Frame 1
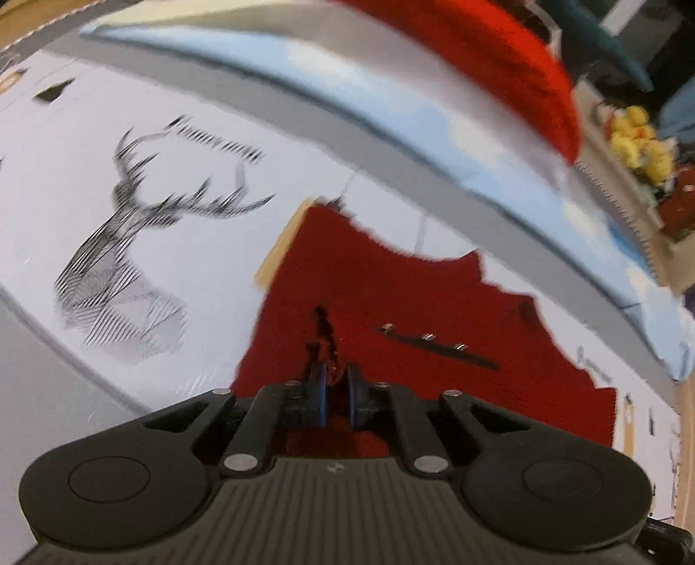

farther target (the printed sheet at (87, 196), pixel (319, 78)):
pixel (319, 78)
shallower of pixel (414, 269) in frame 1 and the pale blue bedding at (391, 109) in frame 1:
pixel (414, 269) in frame 1
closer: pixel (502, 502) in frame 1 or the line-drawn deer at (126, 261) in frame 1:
pixel (502, 502) in frame 1
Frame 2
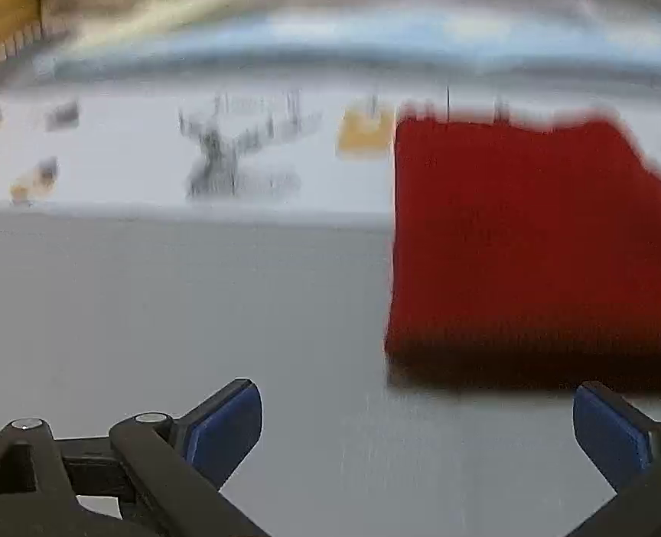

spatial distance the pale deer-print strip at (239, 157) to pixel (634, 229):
429 millimetres
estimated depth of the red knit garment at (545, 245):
377 millimetres
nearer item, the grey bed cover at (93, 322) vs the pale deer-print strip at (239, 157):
the grey bed cover
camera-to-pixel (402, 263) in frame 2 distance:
393 millimetres
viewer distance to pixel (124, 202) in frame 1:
237 millimetres
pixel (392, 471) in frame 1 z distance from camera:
58 millimetres
